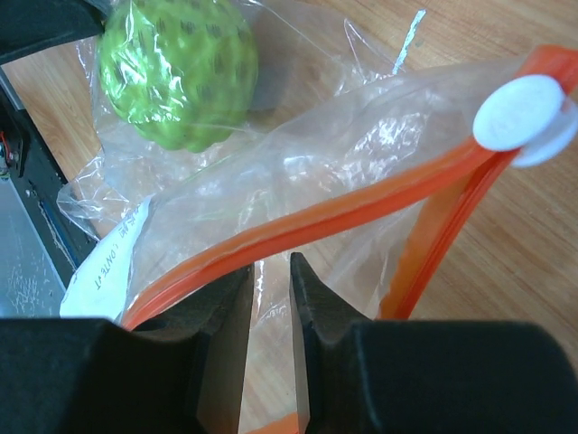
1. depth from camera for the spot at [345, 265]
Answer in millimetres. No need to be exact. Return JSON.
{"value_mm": 183}
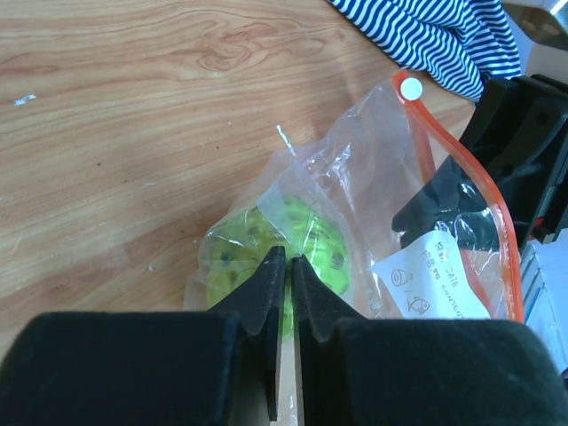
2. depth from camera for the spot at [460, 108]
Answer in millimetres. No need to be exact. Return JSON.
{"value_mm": 465}
